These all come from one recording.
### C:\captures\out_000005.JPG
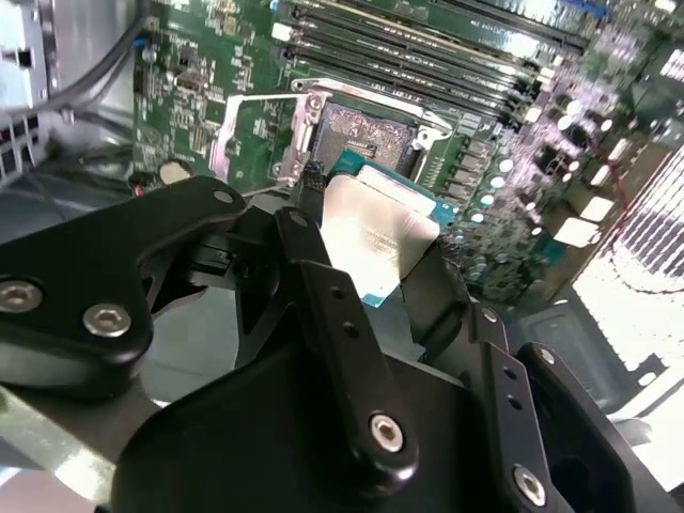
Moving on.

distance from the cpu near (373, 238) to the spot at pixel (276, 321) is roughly 2.6 in
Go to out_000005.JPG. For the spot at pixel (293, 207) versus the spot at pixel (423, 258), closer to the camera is the spot at pixel (293, 207).
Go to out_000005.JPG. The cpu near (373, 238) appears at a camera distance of 5.9 in.
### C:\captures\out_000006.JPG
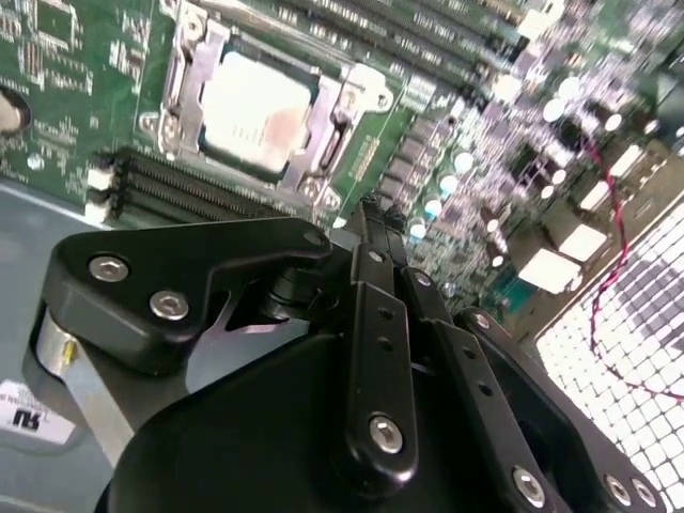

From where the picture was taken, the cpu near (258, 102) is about 7.1 in away.
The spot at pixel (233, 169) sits 8.0 in from the camera.
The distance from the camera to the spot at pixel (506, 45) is 6.2 in.
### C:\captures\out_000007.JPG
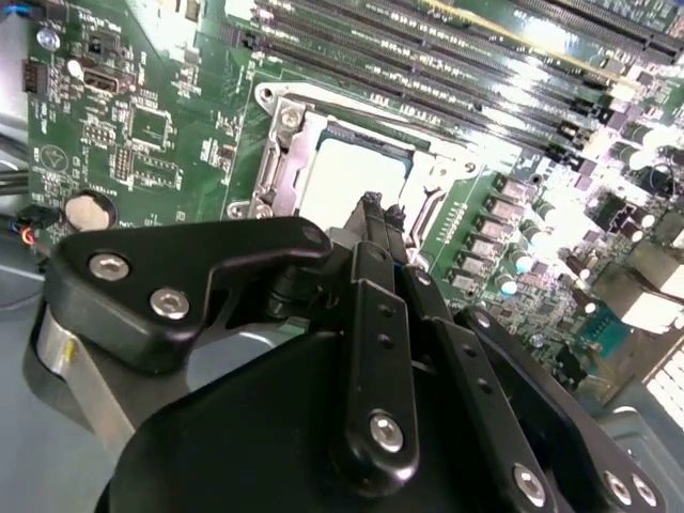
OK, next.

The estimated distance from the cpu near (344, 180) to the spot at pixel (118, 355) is 5.2 in.
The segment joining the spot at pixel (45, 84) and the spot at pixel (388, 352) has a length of 7.3 in.
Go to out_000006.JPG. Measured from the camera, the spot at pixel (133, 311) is 2.6 in away.
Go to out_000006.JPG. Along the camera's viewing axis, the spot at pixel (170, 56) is 7.0 in out.
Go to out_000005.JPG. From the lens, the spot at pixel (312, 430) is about 2.6 in away.
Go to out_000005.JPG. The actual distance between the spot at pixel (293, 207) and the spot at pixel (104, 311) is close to 2.4 in.
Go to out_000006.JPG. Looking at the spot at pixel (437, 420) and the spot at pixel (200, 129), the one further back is the spot at pixel (200, 129).
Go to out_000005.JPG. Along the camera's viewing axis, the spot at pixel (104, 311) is 2.4 in out.
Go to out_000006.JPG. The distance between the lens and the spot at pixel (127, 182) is 8.4 in.
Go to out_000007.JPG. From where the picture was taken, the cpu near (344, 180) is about 7.3 in away.
